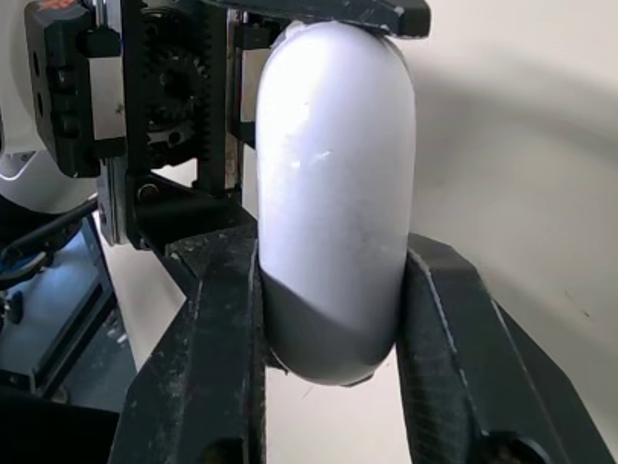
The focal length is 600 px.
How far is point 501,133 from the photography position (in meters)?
0.213

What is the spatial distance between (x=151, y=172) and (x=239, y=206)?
0.085 ft

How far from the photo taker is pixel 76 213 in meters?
0.274

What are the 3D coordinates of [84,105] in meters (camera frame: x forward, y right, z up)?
(0.132, -0.051, 0.029)

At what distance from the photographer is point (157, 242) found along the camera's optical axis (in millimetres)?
142

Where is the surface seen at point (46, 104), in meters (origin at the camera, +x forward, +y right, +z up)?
(0.140, -0.064, 0.031)

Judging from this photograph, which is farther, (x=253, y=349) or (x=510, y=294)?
(x=510, y=294)

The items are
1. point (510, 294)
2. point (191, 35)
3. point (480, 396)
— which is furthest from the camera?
point (510, 294)

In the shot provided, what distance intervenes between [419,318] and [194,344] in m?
0.029

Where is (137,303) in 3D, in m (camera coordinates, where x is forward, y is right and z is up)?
(0.343, -0.099, -0.041)

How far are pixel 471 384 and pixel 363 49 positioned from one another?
4.1 centimetres

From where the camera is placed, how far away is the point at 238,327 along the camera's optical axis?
0.068 meters

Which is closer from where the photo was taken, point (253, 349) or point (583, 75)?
point (253, 349)

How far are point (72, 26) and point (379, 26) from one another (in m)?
0.081

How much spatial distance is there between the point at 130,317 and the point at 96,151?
225mm

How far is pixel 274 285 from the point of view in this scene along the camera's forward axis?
79 millimetres

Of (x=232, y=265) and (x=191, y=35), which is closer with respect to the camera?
(x=232, y=265)

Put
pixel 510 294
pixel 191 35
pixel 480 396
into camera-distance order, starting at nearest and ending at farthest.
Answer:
pixel 480 396 < pixel 191 35 < pixel 510 294

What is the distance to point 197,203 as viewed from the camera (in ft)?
0.510

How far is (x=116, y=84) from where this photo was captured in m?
0.133

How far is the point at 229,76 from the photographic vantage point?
14.3cm

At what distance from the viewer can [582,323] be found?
0.572 ft
